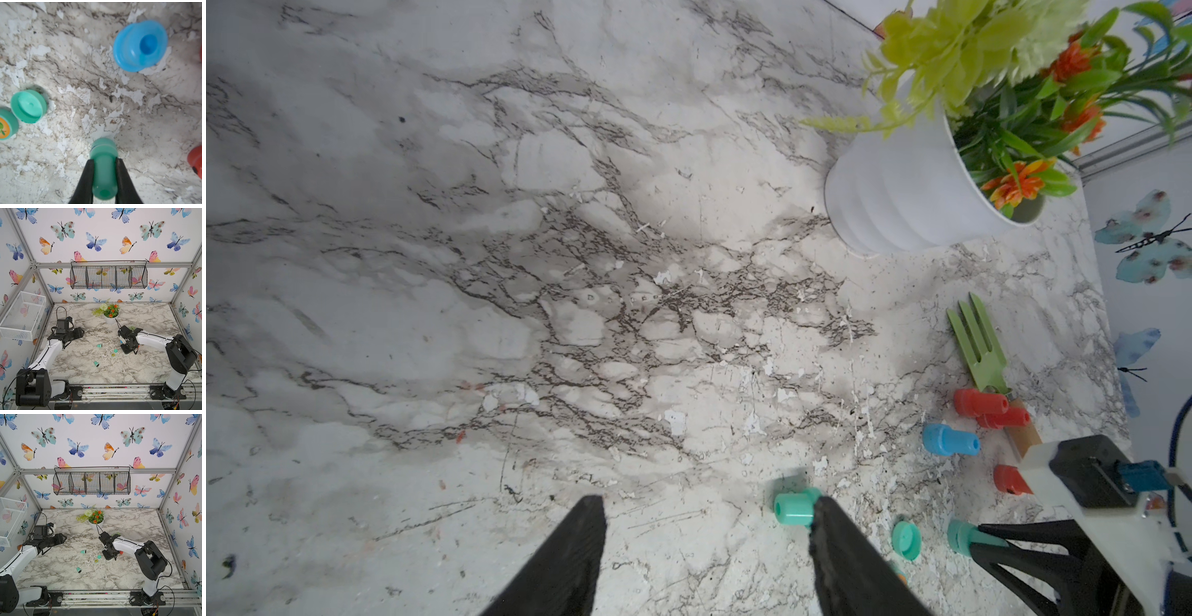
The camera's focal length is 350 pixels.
left or right of the gripper, the green fork at pixel [979, 345]?
right
How far is the green fork at pixel [979, 345] beyond where the jaws currently end, along the gripper axis (mm)? Digits only.
260
